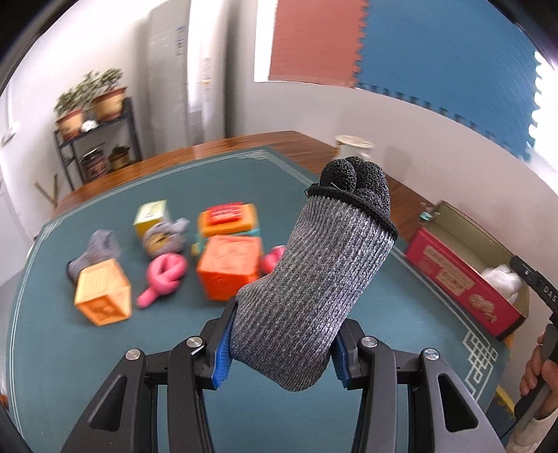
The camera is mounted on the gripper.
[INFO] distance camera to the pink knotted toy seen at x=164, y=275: 20.9 cm
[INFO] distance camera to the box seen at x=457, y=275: 21.2 cm
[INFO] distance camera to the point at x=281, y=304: 7.8 cm
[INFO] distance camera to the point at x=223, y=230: 22.2 cm
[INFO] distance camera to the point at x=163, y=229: 24.7 cm
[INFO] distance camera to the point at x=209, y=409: 13.0 cm
